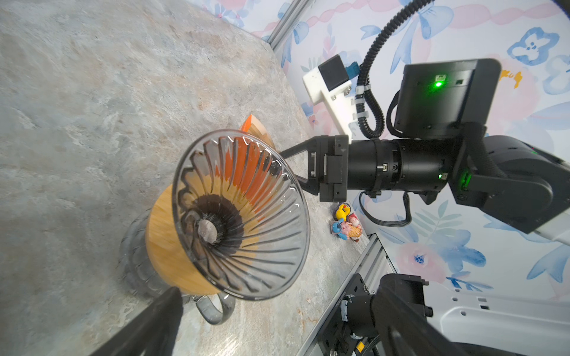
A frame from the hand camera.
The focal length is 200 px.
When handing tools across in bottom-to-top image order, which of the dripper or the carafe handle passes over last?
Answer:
the dripper
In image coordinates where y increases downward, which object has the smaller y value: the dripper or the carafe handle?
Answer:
the dripper
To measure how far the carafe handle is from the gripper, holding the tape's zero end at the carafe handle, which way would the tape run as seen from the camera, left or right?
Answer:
right
